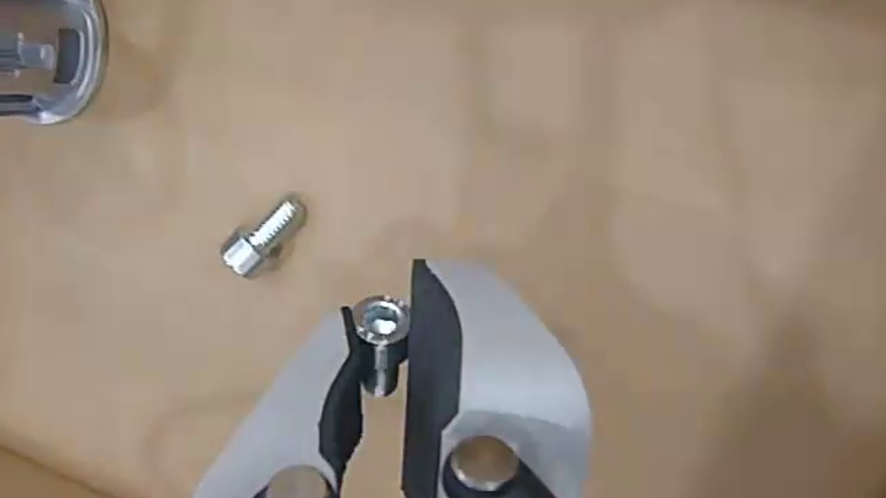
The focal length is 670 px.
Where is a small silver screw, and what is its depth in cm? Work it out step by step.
Position in the image: (248, 252)
Endpoints: (227, 265), (306, 211)
Apparent size = sqrt((306 - 227)^2 + (265 - 211)^2) = 96 px
True size: about 2.3 cm
Depth = focal length * true size / apparent size = 670 * 2.3 / 96 = 16.1 cm
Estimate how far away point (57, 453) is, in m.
0.22
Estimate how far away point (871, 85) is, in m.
0.12
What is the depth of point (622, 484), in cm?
16.2
